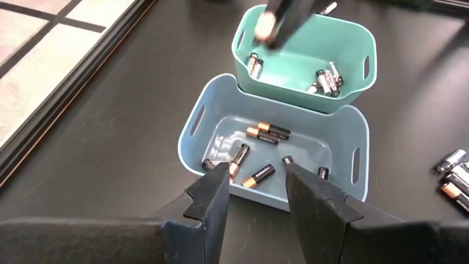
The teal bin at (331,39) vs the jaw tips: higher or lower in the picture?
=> Higher
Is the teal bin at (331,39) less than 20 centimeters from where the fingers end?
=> Nope
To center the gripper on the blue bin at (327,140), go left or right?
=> Right
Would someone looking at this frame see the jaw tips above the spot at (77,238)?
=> Yep
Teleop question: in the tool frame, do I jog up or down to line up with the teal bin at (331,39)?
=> Up
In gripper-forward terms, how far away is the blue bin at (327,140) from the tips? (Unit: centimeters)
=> 21.7 centimeters
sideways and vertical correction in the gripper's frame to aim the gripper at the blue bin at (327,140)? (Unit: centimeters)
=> Right by 11.9 centimeters, then down by 6.7 centimeters
